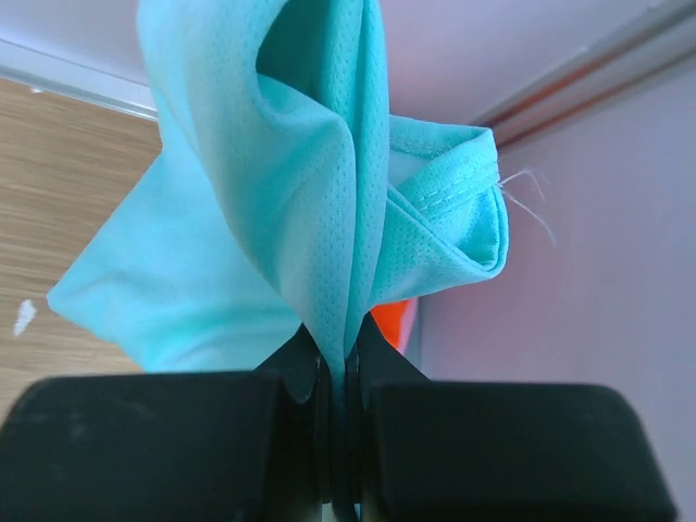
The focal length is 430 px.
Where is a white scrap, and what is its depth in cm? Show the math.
Position in the image: (25, 314)
Opposite edges: (20, 334), (30, 300)
Apparent size = √((30 - 20)² + (334 - 300)²) = 35 px
Real size ≈ 2.8 cm
Distance = focal length × real size / apparent size = 430 × 2.8 / 35 = 34.4 cm
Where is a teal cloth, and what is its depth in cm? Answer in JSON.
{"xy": [266, 222], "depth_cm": 10.9}
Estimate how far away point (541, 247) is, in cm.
31.3
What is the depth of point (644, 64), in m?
0.250
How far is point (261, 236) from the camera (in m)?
0.111
